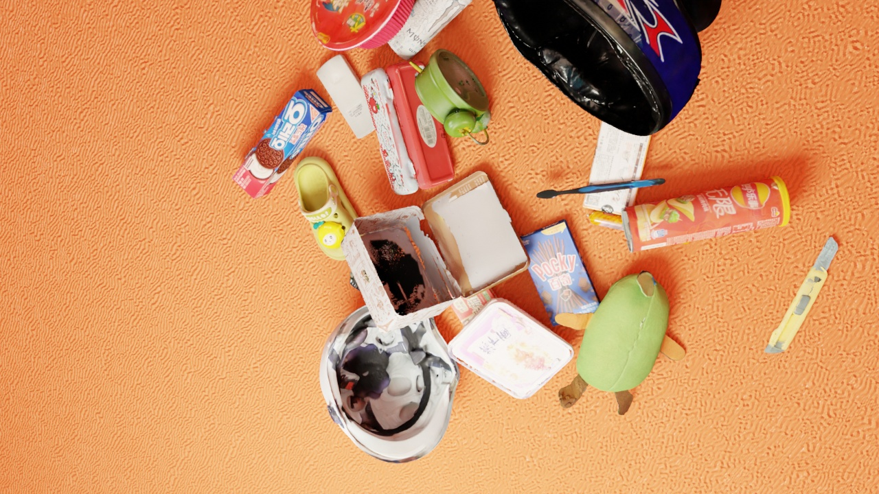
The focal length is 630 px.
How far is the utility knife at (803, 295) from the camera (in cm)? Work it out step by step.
Edge pixels: (837, 243), (772, 353)
True size across the line of sight: about 18.8 cm
Size in the image = sqrt((837 - 772)^2 + (353 - 243)^2) = 128 px
Distance from the camera = focal length * true size / size in the image = 630 * 18.8 / 128 = 92.5 cm
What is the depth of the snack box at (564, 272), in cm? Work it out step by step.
Edge pixels: (541, 228), (577, 313)
True size across the line of sight: about 14.8 cm
Size in the image = sqrt((577 - 541)^2 + (313 - 228)^2) = 92 px
Distance from the camera = focal length * true size / size in the image = 630 * 14.8 / 92 = 101.3 cm
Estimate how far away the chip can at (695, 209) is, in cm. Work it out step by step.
Edge pixels: (624, 229), (789, 199)
True size across the line of sight: about 24.1 cm
Size in the image = sqrt((789 - 624)^2 + (229 - 199)^2) = 168 px
Distance from the camera = focal length * true size / size in the image = 630 * 24.1 / 168 = 90.4 cm
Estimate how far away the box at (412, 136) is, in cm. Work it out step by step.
Edge pixels: (391, 65), (427, 188)
True size across the line of sight: about 20.7 cm
Size in the image = sqrt((427 - 391)^2 + (188 - 65)^2) = 128 px
Distance from the camera = focal length * true size / size in the image = 630 * 20.7 / 128 = 101.9 cm
